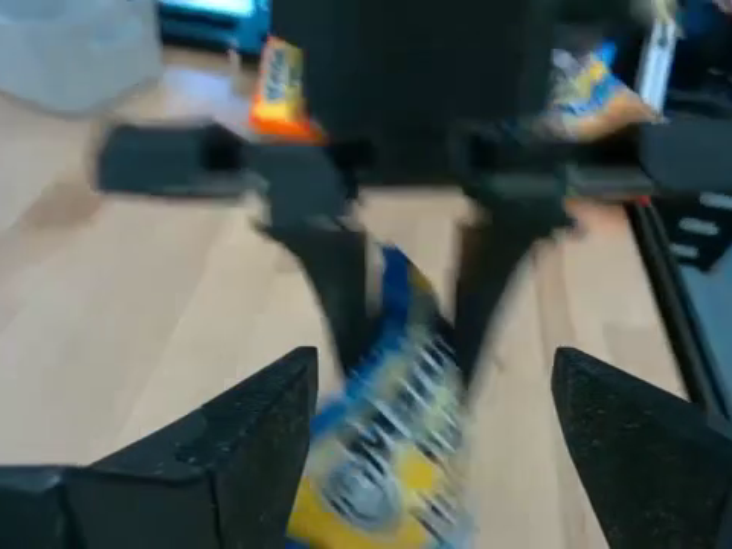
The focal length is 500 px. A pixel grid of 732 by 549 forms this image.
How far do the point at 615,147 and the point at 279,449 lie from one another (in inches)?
4.89

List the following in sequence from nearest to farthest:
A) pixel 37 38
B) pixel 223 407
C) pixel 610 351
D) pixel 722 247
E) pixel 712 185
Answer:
pixel 223 407, pixel 712 185, pixel 610 351, pixel 37 38, pixel 722 247

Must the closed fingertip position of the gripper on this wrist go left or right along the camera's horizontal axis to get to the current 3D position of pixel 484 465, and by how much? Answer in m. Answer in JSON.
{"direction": "right", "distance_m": 0.051}

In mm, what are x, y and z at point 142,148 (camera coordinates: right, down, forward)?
(-65, -37, 147)

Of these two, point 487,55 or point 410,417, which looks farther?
point 410,417

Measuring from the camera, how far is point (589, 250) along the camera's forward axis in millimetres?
405

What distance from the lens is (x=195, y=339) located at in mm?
311

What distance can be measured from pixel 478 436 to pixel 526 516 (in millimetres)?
48

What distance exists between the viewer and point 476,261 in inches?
6.01

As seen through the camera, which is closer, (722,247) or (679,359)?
(679,359)

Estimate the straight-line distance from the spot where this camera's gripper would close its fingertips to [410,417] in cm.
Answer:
4.6

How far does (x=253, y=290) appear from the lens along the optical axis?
13.44 inches

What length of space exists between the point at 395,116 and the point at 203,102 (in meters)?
0.456

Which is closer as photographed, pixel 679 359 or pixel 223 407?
pixel 223 407

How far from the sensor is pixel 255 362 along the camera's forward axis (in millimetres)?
304

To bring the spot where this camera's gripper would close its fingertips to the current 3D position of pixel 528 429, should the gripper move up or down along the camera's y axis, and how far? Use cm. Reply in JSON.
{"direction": "down", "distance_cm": 7.3}

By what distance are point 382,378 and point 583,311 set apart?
259 mm

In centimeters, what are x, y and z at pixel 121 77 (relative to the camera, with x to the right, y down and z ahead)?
(-23.3, -18.8, 47.8)

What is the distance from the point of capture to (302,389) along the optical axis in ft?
0.304

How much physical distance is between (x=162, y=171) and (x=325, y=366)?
18.5 centimetres

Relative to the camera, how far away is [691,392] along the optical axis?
0.319 m

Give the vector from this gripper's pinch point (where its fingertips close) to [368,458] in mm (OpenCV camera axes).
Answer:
(-14, 31, 28)

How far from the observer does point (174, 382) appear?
0.290m

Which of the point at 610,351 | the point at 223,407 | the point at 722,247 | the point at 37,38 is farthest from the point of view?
the point at 722,247

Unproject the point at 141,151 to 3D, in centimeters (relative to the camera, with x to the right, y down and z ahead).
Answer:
(-6.6, -3.6, 14.7)

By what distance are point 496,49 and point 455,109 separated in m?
0.013

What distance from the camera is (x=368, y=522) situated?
0.420 feet
